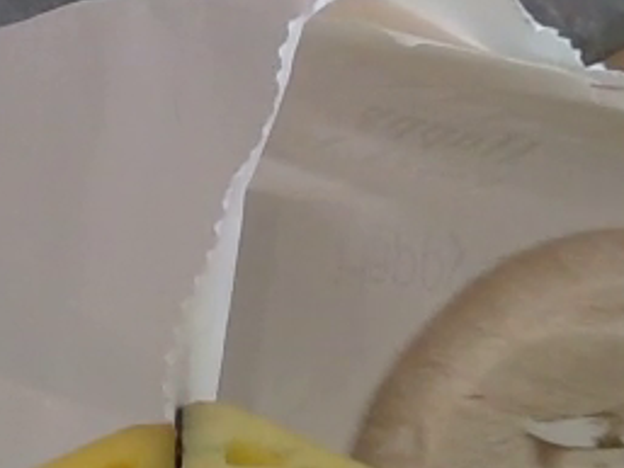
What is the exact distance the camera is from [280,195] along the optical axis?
171 millimetres

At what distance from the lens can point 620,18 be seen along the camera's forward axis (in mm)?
608

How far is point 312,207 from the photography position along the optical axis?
172 millimetres

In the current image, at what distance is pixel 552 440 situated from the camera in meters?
0.16
